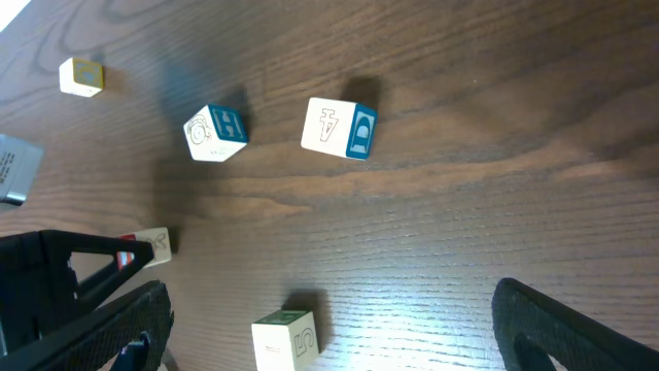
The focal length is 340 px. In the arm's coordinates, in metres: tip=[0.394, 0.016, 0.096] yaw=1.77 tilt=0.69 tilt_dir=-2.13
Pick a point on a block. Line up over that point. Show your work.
Block: at (340, 123)
Where the gripper would land: (425, 251)
Error right in the image ~ -0.037 m
Error up in the image ~ 0.070 m
Image right, in the arm's axes = (cos(yaw), sin(yaw)) = (cos(1.77), sin(1.77)) = (-0.198, 0.980)
Image up, in the arm's axes = (-sin(yaw), cos(yaw)) = (-0.980, -0.198)
Move = error right * image right + error up * image up = -0.037 * (-0.198, 0.980) + 0.070 * (-0.980, -0.198) = (-0.061, -0.050) m
Target = tip + move = (0.394, 0.016) + (-0.061, -0.050) = (0.333, -0.034) m
Length of the move = sqrt((-0.061)**2 + (-0.050)**2) = 0.079 m
Lined up before moving (within 0.02 m)? 0.079 >= 0.02, so no
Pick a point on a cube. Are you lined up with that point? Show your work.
Cube: at (284, 331)
Where the gripper would land: (425, 251)
Error right in the image ~ -0.077 m
Error up in the image ~ -0.051 m
Image right, in the arm's axes = (cos(yaw), sin(yaw)) = (cos(1.77), sin(1.77)) = (-0.198, 0.980)
Image up, in the arm's axes = (-sin(yaw), cos(yaw)) = (-0.980, -0.198)
Move = error right * image right + error up * image up = -0.077 * (-0.198, 0.980) + (-0.051) * (-0.980, -0.198) = (0.065, -0.065) m
Target = tip + move = (0.394, 0.016) + (0.065, -0.065) = (0.459, -0.049) m
Length of the move = sqrt(0.065**2 + (-0.065)**2) = 0.092 m
Lined up (within 0.02 m)? 0.092 >= 0.02, so no
